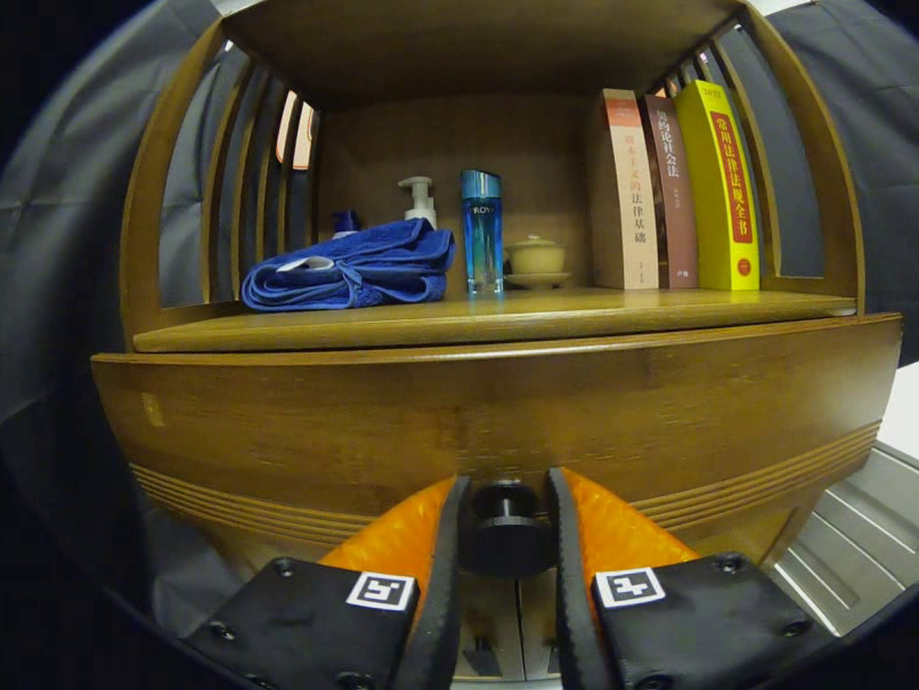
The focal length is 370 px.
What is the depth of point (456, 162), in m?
0.515
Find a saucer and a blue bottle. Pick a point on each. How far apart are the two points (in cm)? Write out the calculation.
Saucer: pixel (533, 281), depth: about 46.9 cm
Blue bottle: pixel (477, 181), depth: about 45.4 cm
Offset in the image plane: about 16.9 cm
Depth offset = 46.9 - 45.4 = 1.5 cm
Total distance = sqrt(offset in the image plane^2 + depth offset^2) = sqrt(16.9^2 + 1.5^2) = 17.0 cm
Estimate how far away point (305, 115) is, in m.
0.429
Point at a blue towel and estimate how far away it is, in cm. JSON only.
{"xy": [375, 267], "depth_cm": 28.1}
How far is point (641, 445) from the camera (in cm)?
16.7
